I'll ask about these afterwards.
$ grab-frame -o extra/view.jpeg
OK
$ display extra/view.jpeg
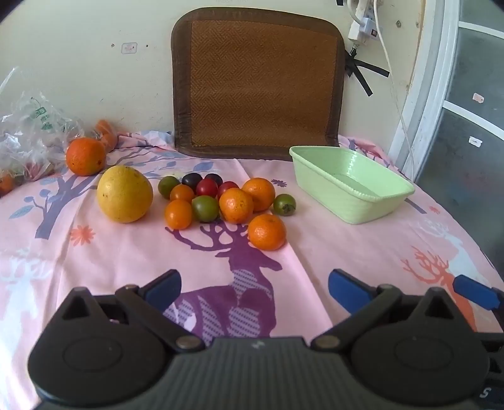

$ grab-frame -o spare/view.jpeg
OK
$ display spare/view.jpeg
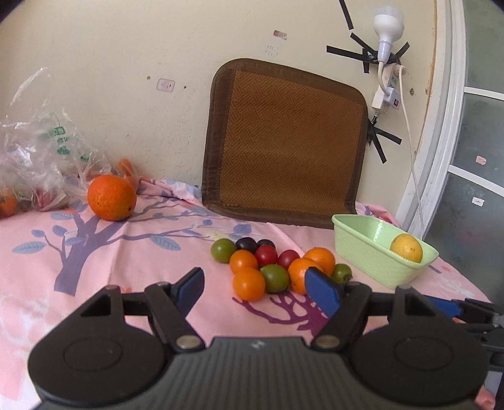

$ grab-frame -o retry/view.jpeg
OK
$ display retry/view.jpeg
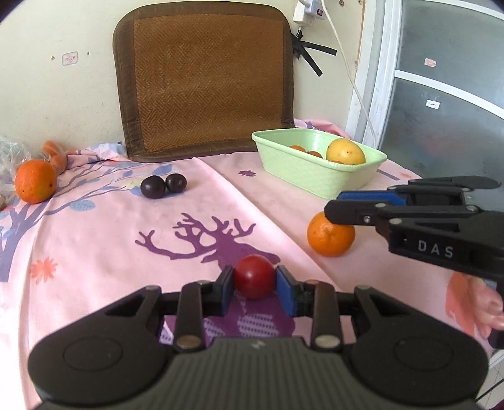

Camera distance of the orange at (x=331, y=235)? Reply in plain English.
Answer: Close to 18.3 cm.
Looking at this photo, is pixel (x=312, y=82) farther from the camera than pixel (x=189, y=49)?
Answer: Yes
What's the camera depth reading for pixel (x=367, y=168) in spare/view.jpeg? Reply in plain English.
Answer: 59.7 cm from the camera.
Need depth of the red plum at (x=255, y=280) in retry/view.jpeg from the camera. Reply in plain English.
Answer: 14.1 cm or so.
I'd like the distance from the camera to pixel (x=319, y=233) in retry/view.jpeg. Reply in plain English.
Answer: Roughly 18.7 cm.
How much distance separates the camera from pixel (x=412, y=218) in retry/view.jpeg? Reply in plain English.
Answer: The camera is 11.0 cm from pixel (x=412, y=218) in retry/view.jpeg.
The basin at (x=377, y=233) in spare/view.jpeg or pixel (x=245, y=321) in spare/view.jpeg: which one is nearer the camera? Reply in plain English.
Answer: Pixel (x=245, y=321) in spare/view.jpeg is closer.
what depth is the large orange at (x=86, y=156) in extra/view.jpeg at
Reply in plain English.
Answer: 27.6 cm.
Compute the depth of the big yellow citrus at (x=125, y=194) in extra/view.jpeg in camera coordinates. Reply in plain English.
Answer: Around 20.3 cm.
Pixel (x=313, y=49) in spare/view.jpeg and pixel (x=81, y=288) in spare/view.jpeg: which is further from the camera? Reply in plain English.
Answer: Looks like pixel (x=313, y=49) in spare/view.jpeg.
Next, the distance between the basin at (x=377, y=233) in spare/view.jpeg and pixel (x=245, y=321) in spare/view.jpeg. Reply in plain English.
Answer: It's about 36.2 cm.
